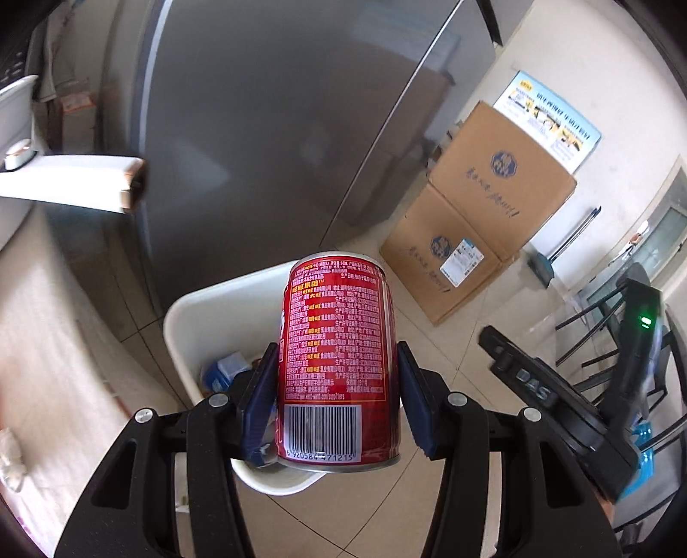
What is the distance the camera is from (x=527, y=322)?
3.677 ft

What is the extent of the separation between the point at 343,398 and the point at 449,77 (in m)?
0.661

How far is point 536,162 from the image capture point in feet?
1.447

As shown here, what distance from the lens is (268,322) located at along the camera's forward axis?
40.4cm

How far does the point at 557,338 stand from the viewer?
1.241 m

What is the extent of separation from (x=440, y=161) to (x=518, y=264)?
1374mm

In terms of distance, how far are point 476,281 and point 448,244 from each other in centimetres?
12.8

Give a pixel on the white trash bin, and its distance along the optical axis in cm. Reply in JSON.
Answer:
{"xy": [193, 318], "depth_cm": 26.1}

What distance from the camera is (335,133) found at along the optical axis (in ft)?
1.140

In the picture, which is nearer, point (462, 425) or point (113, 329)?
point (462, 425)

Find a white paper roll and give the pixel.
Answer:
[73,180]

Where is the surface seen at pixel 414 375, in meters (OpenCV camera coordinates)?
(0.028, 0.033, 0.089)

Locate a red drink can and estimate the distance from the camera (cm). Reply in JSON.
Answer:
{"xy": [339, 365], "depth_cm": 8.7}

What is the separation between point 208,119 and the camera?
18.4cm

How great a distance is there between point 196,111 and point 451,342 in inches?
33.16

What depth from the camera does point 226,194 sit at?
282mm

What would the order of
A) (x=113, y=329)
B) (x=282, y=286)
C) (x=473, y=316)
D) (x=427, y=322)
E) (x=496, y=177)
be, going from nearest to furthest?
(x=282, y=286) < (x=113, y=329) < (x=496, y=177) < (x=427, y=322) < (x=473, y=316)

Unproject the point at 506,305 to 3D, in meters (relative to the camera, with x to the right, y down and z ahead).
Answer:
(0.827, 0.103, 1.107)

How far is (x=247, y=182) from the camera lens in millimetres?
296

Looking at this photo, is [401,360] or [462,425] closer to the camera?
[462,425]
